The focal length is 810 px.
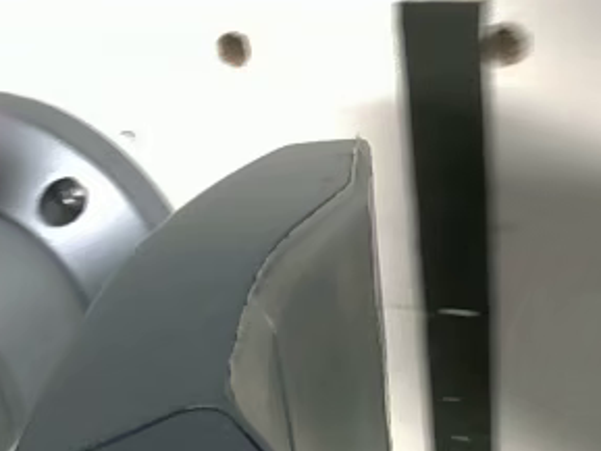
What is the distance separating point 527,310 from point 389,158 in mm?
53

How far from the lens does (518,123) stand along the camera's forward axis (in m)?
0.179

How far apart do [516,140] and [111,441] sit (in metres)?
0.131

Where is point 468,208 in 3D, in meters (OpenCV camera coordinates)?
(0.041, -0.004, 0.194)

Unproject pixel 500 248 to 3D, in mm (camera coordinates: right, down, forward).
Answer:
(49, 6, 196)

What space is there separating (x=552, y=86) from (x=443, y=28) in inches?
1.05

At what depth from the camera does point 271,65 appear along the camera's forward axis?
0.635ft

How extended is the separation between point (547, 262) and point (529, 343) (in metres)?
0.025

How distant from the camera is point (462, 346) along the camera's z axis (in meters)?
0.215

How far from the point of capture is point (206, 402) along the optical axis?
7.6 centimetres

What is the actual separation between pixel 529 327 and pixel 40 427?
5.97 inches

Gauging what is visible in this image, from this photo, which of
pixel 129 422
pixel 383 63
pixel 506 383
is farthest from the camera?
pixel 506 383

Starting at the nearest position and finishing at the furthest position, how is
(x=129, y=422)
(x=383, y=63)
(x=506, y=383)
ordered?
1. (x=129, y=422)
2. (x=383, y=63)
3. (x=506, y=383)

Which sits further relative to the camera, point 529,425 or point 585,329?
point 529,425

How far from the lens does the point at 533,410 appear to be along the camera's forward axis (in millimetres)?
218

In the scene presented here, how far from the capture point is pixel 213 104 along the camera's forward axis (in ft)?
0.672

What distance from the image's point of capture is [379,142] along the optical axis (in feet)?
0.636

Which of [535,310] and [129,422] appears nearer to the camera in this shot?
[129,422]

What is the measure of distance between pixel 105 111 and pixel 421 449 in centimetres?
13.2

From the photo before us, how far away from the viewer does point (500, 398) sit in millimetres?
219

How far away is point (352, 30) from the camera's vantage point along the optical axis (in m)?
0.182

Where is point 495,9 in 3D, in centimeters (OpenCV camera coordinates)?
(4.1, -4.6, 16.9)

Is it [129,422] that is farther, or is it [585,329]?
[585,329]
